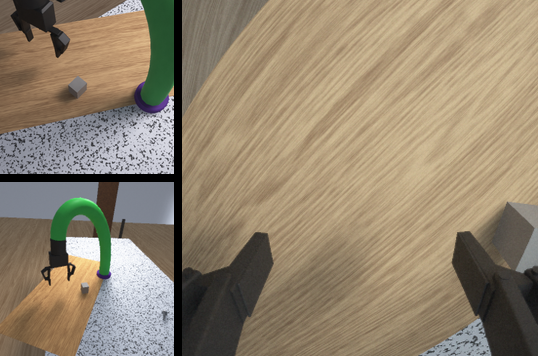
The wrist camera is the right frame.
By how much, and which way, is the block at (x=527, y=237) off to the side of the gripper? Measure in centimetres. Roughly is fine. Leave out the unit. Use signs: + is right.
11

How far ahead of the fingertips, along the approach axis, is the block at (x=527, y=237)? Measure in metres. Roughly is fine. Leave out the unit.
0.03

